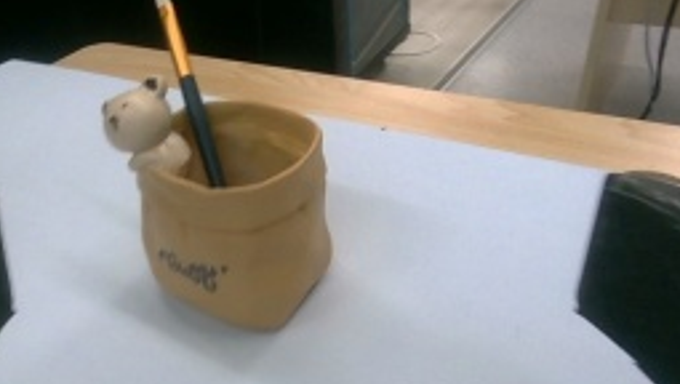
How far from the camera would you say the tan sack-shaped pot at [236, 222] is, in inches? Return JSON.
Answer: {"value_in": 8.3}
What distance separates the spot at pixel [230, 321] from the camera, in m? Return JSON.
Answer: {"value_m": 0.242}
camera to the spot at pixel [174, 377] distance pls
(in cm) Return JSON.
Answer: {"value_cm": 22.9}
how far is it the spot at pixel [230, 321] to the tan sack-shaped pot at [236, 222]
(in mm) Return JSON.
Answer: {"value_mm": 55}
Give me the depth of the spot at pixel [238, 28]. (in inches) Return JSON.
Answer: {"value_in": 56.2}
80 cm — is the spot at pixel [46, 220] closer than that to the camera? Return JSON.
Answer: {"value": true}
